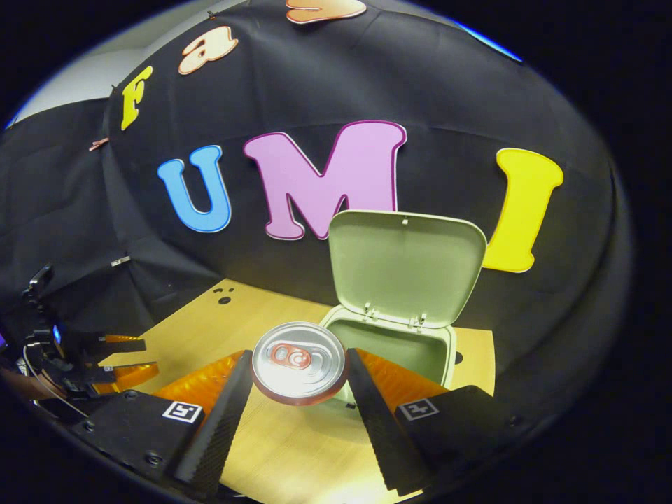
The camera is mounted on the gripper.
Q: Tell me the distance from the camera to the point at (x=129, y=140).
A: The range from the camera to the point at (x=129, y=140) is 506 millimeters.
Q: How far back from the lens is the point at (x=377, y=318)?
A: The distance between the lens and the point at (x=377, y=318) is 325 millimeters.
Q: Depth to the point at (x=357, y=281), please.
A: The camera's distance to the point at (x=357, y=281) comes out to 309 millimeters.
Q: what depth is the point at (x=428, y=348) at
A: The estimated depth of the point at (x=428, y=348) from the camera is 318 millimeters.
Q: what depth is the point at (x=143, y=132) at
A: From the viewpoint of this photo, the point at (x=143, y=132) is 471 millimeters away.
